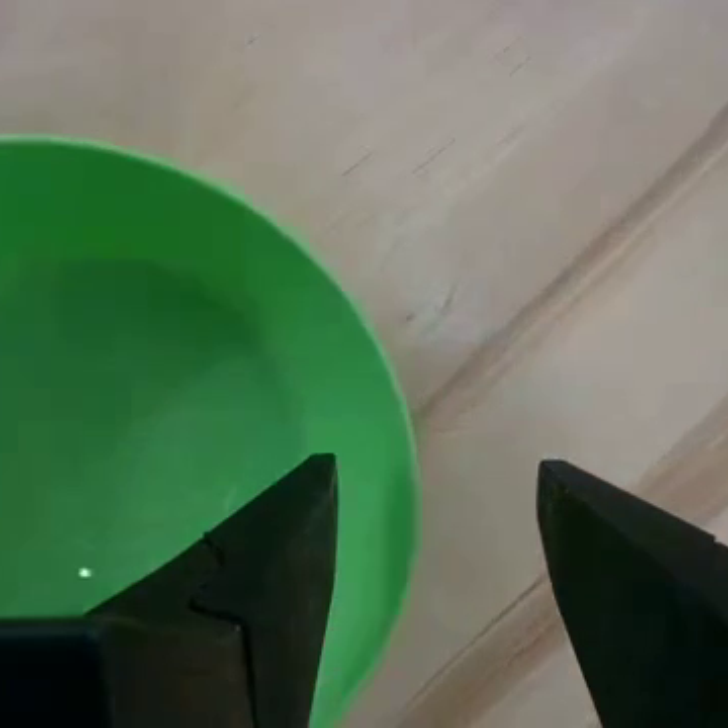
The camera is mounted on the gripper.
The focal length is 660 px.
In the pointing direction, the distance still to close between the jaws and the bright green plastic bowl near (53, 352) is 4 centimetres.
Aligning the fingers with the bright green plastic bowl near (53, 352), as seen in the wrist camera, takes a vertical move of 1 centimetre up.
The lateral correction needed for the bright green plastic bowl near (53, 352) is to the left.
